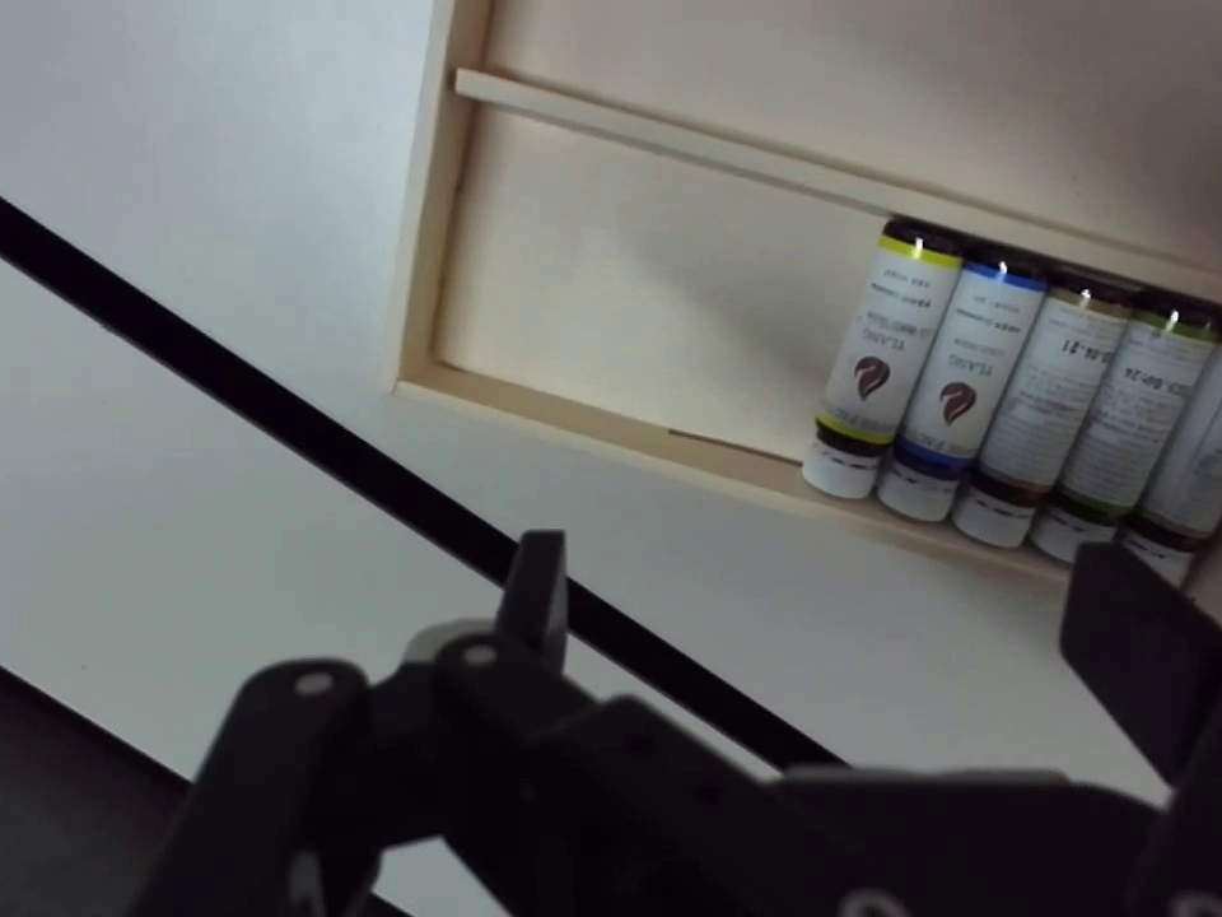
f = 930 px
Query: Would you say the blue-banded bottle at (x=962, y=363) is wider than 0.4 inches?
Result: yes
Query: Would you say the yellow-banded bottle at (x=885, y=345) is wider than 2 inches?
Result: no
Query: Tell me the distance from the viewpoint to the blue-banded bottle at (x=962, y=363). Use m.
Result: 0.261 meters
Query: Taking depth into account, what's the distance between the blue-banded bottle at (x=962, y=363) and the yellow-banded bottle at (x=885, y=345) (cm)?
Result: 2.2 centimeters
